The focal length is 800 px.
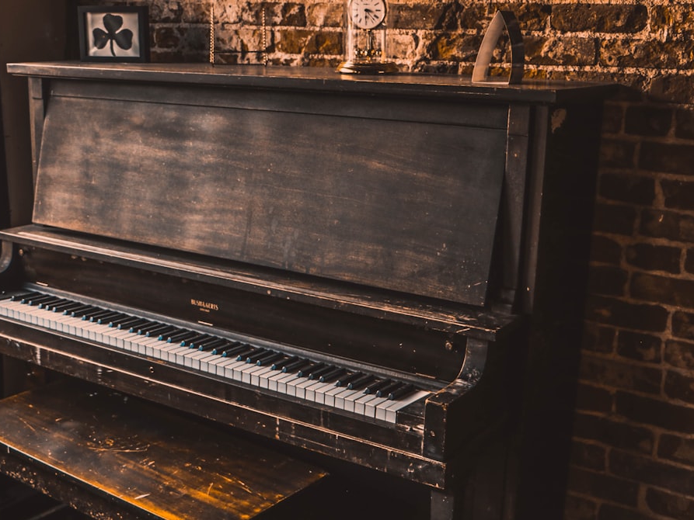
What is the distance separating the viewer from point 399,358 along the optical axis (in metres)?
1.98

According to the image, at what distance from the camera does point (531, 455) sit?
2127mm

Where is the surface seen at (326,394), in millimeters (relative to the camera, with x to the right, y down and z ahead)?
(-50, 321, 1910)

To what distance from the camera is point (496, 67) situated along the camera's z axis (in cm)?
240

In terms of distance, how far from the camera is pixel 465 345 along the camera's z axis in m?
1.87

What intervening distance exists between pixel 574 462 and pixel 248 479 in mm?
1019

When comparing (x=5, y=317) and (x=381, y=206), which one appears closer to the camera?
(x=381, y=206)

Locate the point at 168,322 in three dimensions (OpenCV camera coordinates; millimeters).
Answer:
(-537, 188, 2415)

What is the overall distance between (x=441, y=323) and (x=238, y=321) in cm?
67

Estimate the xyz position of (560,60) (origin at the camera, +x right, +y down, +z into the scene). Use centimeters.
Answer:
(61, -57, 228)

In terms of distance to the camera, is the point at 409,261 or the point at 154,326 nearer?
the point at 409,261

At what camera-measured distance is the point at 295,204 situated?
7.18 feet

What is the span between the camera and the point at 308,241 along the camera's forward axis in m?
2.15

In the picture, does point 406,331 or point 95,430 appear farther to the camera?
point 95,430

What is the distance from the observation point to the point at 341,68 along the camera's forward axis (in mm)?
2286

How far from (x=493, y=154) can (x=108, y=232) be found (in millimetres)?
1282

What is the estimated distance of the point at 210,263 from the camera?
7.62 ft

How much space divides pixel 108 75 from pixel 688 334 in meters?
1.85

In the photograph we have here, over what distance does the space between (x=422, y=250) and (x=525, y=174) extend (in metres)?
0.31

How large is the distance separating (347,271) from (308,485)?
574mm

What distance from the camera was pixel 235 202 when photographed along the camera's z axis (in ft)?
7.53
